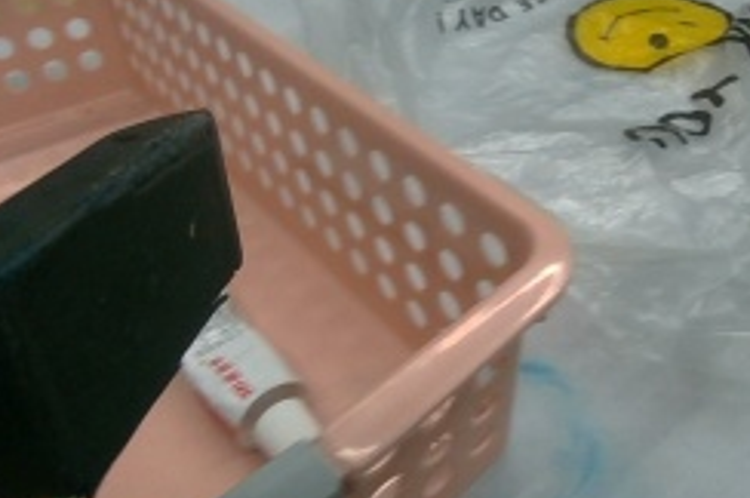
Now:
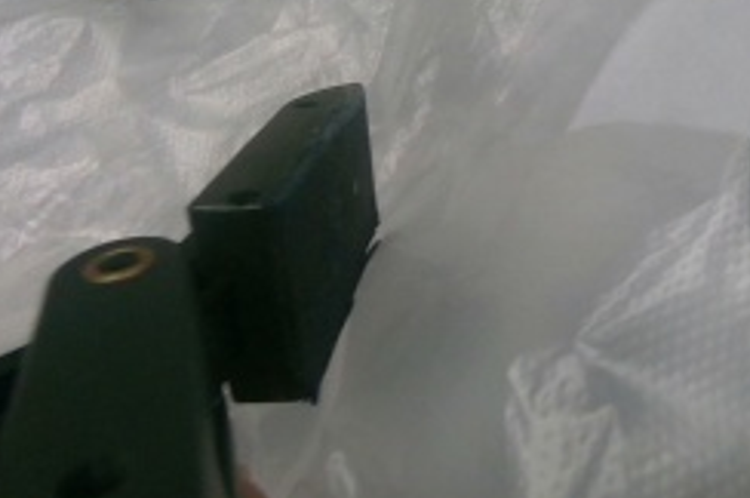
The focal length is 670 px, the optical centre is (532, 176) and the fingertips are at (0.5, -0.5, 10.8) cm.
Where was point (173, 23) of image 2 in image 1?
[668, 159]
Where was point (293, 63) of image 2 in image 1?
[724, 184]
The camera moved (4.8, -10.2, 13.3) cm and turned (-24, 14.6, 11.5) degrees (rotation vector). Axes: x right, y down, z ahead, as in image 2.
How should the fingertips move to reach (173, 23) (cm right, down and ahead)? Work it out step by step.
Same point in image 1: (668, 159)
Lens distortion: small
Corrected for the turn = (668, 159) rotated by (24, -14.6, -11.5) degrees = (462, -152)
Parallax in x = 462 − 173 = 289 px
Pixels from centre = 462 − 532 = -70 px
Depth = (focal length × move right − pixels from centre × move ahead) / parallax = (670 × 4.8 − (-70) × 13.3) / 289 = (3216 − (-931)) / 289 = 4147 / 289 = 14.3 cm
Right of the camera = (x − centre x) × depth / focal length = (173 − 532) × 14.3 / 670 = -7.7 cm
Down from the camera = (y − centre y) × depth / focal length = (23 − 176) × 14.3 / 670 = -3.3 cm
Offset = (right, down, depth) − fingertips = (-7.7, -3.3, 14.3) − (0.5, -0.5, 10.8) = (-8.2, -2.8, 3.5) cm
Between the fingers? no
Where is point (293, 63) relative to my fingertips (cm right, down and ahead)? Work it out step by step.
Same point in image 1: (724, 184)
Lens distortion: small
Corrected for the turn = (724, 184) rotated by (24, -14.6, -11.5) degrees = (524, -131)
Parallax in x = 524 − 293 = 231 px
Pixels from centre = 524 − 532 = -8 px
Depth = (focal length × move right − pixels from centre × move ahead) / parallax = (670 × 4.8 − (-8) × 13.3) / 231 = (3216 − (-106.4)) / 231 = 3322.4 / 231 = 14.4 cm
Right of the camera = (x − centre x) × depth / focal length = (293 − 532) × 14.4 / 670 = -5.1 cm
Down from the camera = (y − centre y) × depth / focal length = (63 − 176) × 14.4 / 670 = -2.4 cm
Offset = (right, down, depth) − fingertips = (-5.1, -2.4, 14.4) − (0.5, -0.5, 10.8) = (-5.6, -1.9, 3.6) cm
Between the fingers? no
